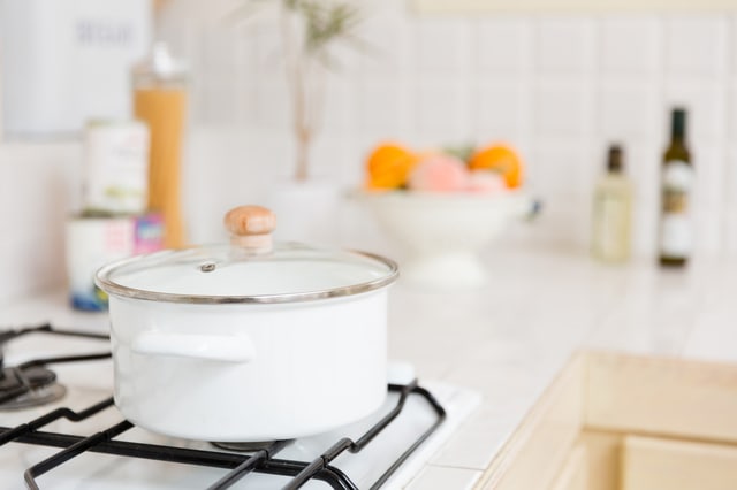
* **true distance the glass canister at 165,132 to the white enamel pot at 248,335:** 0.81 meters
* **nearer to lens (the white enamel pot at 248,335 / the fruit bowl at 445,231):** the white enamel pot
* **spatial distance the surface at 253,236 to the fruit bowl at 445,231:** 0.65 meters
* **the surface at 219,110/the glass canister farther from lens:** the surface at 219,110
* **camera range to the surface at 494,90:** 2.40 meters
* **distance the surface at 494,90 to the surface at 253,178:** 0.42 meters
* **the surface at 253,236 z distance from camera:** 1.44 meters
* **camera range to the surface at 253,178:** 2.55 meters
